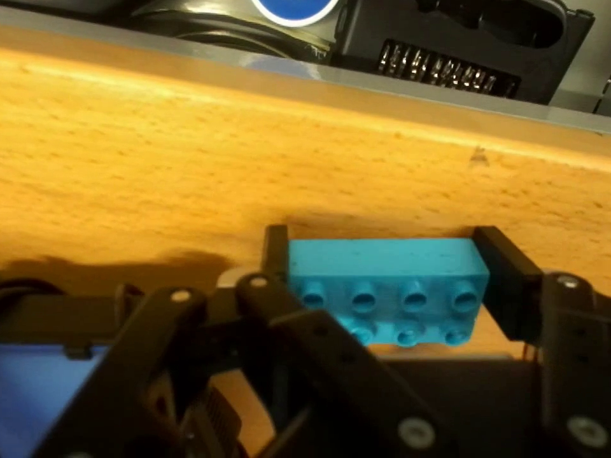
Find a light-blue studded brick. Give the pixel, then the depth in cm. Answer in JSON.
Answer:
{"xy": [399, 257], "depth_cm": 15.4}

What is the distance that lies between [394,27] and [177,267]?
19.5 centimetres

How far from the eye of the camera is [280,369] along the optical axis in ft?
0.324

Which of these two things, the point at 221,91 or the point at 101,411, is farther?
the point at 221,91

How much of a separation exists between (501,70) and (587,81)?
0.217 ft

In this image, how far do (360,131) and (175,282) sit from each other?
9.5 centimetres

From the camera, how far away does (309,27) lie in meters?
0.291

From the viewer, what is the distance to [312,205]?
166mm

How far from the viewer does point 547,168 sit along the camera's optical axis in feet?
0.510

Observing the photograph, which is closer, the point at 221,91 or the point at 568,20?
the point at 221,91

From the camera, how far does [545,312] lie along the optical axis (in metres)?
0.104

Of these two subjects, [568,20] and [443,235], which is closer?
[443,235]

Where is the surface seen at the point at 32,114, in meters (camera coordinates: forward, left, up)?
(0.151, 0.089, 0.037)

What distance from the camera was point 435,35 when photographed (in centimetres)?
27.8

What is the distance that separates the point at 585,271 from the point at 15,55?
0.212 metres

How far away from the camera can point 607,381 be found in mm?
80

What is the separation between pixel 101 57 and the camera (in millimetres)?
152

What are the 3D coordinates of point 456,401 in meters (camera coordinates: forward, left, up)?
(0.084, -0.027, -0.031)
